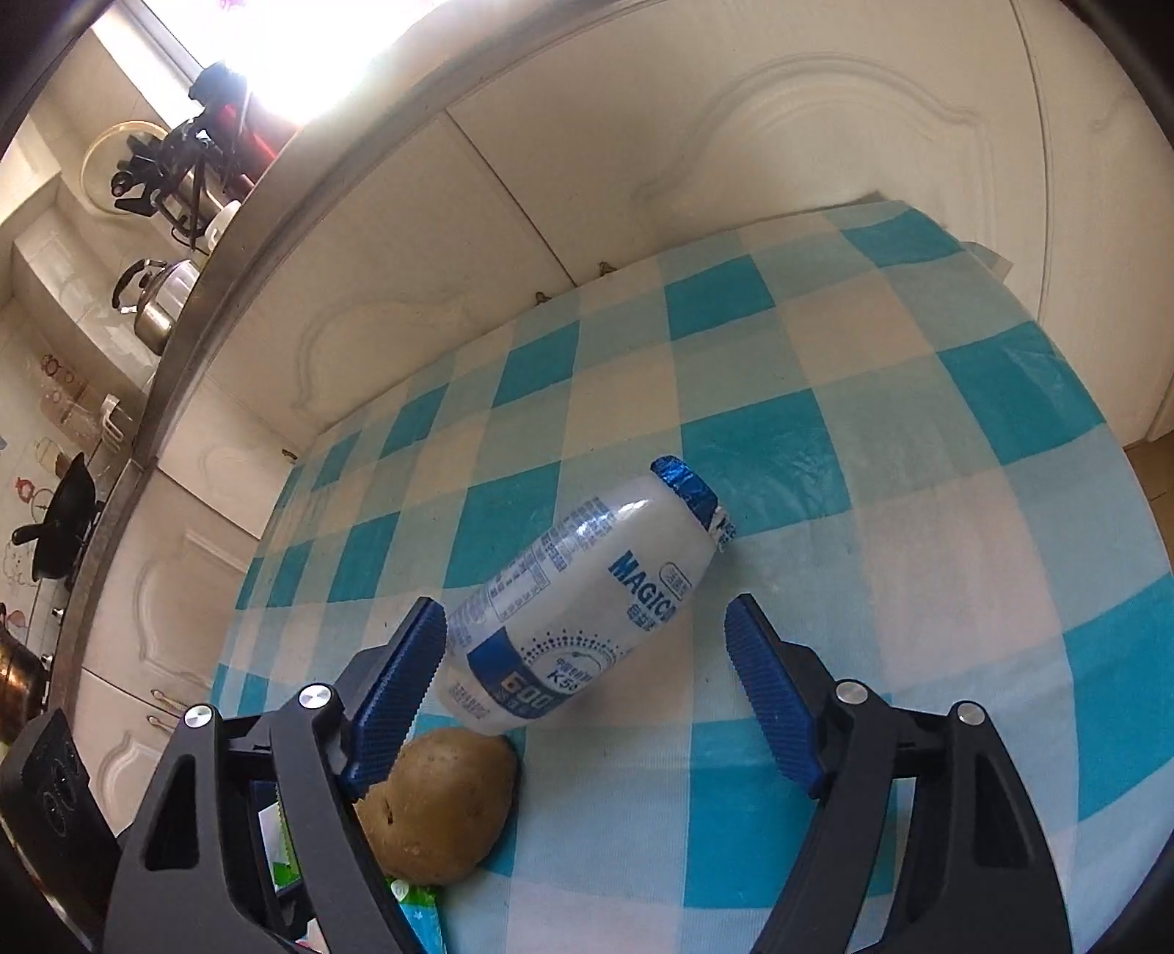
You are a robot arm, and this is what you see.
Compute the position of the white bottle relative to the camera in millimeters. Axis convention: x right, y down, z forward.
(-1, 26, 109)
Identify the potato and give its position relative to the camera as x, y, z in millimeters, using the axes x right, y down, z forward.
(-46, 100, 106)
